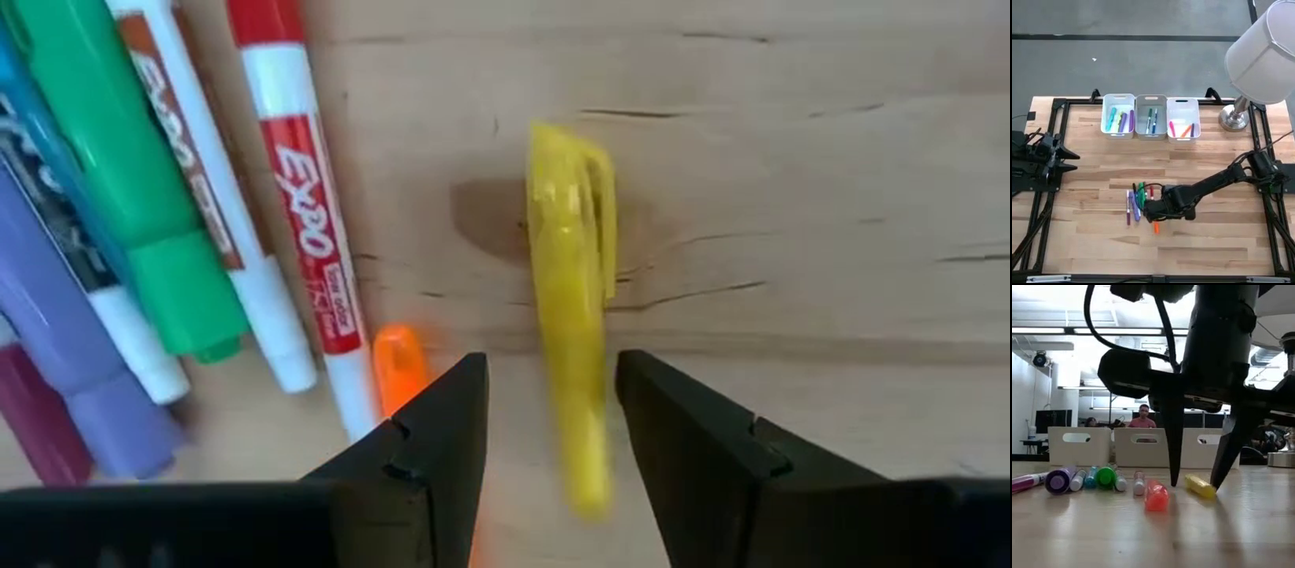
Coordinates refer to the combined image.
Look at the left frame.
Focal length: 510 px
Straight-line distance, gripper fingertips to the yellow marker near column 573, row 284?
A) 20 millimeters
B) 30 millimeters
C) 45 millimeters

B) 30 millimeters

